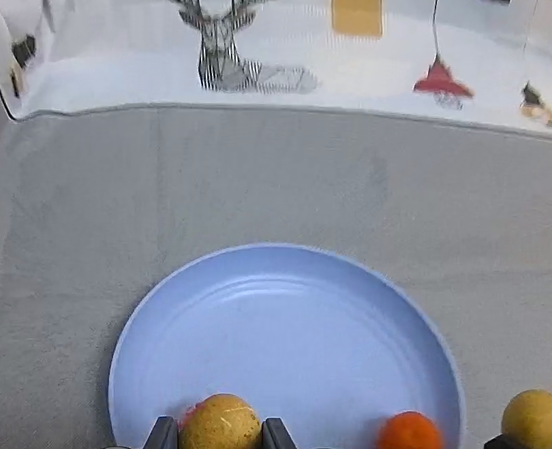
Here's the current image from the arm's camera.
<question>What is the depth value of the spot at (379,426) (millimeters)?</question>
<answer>Close to 273 mm.</answer>
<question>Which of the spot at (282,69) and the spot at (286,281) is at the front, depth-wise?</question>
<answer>Looks like the spot at (286,281).</answer>
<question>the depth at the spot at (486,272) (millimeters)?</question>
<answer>Depth: 383 mm.</answer>
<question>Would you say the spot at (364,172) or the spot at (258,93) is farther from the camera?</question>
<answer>The spot at (258,93) is the more distant one.</answer>
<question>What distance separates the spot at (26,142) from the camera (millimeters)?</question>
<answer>The depth is 406 mm.</answer>
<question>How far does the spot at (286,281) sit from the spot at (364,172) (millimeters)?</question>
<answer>Just about 158 mm.</answer>
